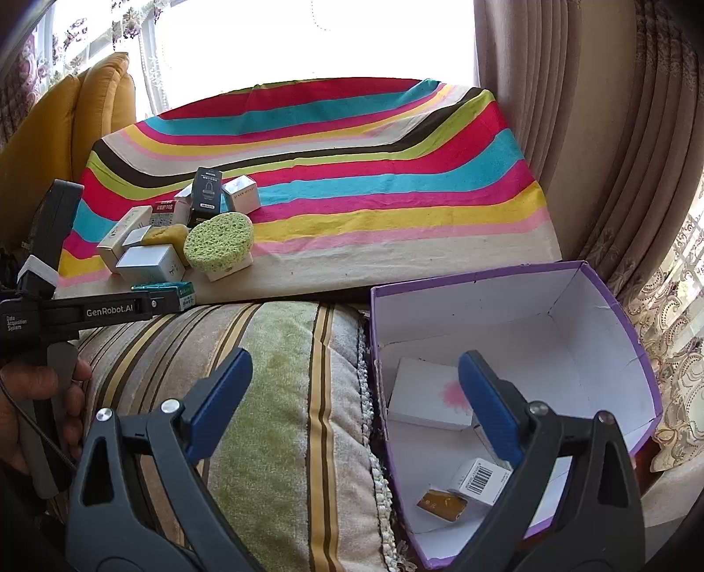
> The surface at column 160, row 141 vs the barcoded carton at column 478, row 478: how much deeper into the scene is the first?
0.336 metres
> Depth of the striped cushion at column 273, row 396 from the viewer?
0.139 metres
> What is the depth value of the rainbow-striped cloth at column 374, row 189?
0.381 metres
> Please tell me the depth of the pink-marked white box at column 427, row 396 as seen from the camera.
0.247 metres
